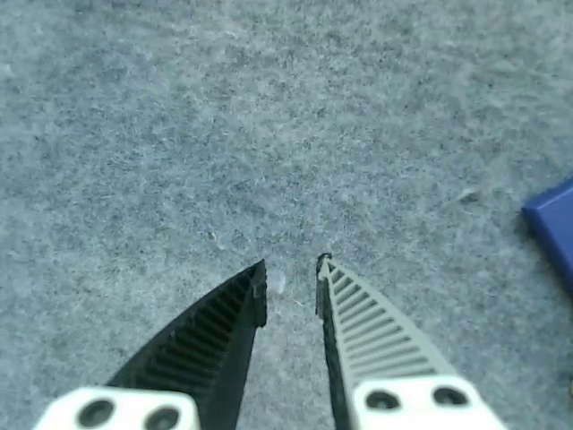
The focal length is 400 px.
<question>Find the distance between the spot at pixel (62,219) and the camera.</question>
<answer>16.1 cm or so.</answer>
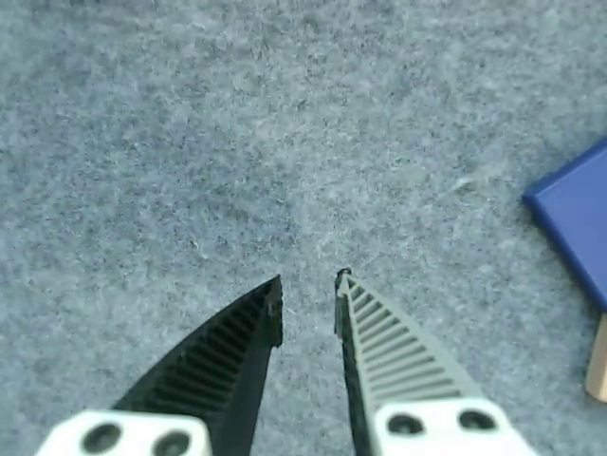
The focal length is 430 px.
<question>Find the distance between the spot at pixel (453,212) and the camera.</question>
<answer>14.5 cm or so.</answer>
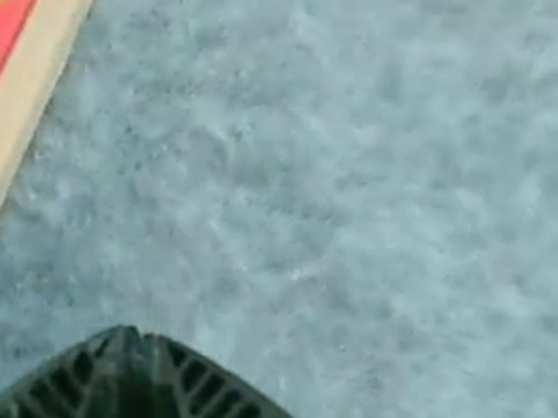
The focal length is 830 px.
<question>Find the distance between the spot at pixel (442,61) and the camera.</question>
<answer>19.9 cm or so.</answer>
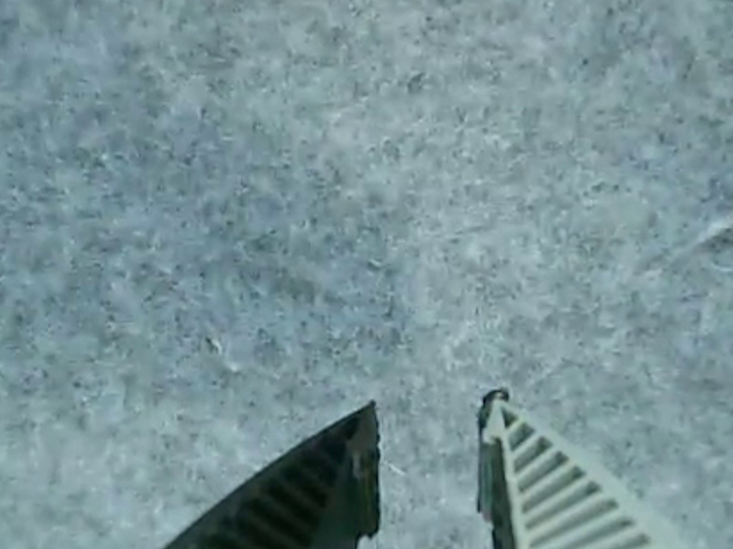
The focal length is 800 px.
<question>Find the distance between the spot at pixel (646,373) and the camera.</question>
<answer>14.4 cm or so.</answer>
